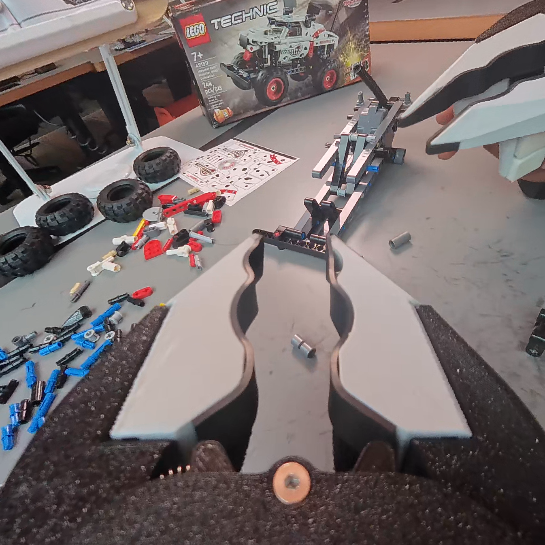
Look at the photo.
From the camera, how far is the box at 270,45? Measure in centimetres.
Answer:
45.3 centimetres
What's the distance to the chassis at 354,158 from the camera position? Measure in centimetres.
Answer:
28.6 centimetres
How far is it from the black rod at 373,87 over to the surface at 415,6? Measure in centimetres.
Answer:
54.5 centimetres
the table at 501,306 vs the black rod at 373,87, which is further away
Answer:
the black rod
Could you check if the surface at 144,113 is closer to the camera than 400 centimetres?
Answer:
yes
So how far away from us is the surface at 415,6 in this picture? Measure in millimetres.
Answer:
633 millimetres
